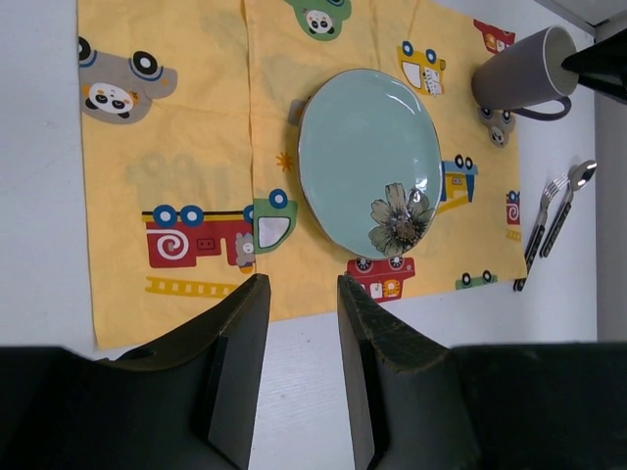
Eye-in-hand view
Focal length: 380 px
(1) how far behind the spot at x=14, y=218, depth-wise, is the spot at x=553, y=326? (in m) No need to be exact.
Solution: 0.38 meters
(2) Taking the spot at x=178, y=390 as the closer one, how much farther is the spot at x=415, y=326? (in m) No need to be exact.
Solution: 0.40 meters
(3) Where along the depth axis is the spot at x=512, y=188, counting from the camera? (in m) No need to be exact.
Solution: 0.57 meters
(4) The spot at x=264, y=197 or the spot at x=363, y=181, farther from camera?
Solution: The spot at x=363, y=181
